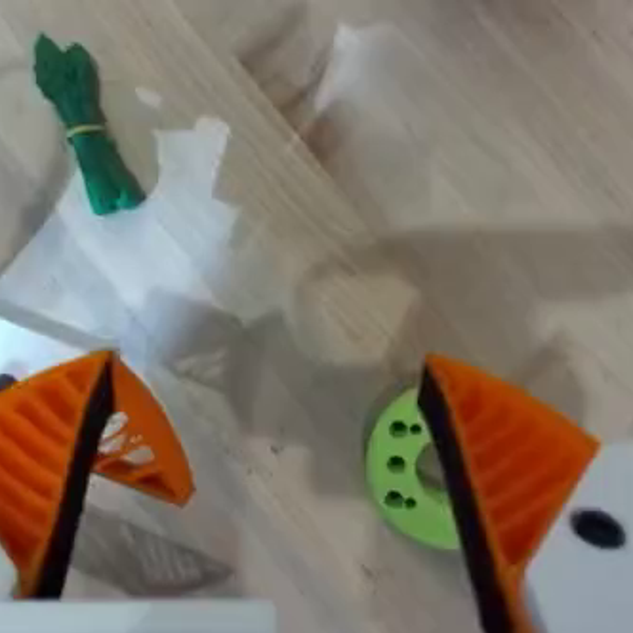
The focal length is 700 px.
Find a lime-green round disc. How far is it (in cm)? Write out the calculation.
Position in the image: (414, 504)
Edge pixels: (384, 410), (422, 542)
Apparent size = √((422 - 384)² + (542 - 410)²) = 137 px
True size ≈ 7.3 cm
Depth = focal length · true size / apparent size = 700 · 7.3 / 137 = 37.3 cm
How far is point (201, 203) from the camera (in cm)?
39.4
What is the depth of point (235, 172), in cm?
38.8
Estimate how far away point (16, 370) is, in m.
0.233
